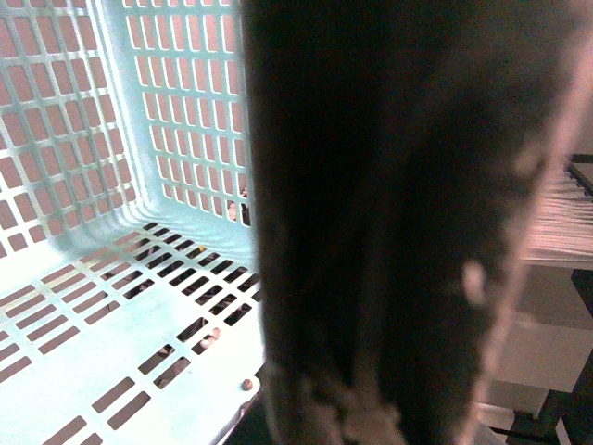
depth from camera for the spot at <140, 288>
That's 25.2 cm.
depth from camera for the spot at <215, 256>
That's 30.7 cm.
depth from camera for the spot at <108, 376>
That's 21.9 cm.
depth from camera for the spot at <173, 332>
That's 24.0 cm.
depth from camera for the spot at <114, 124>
That's 29.9 cm.
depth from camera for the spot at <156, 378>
That's 20.7 cm.
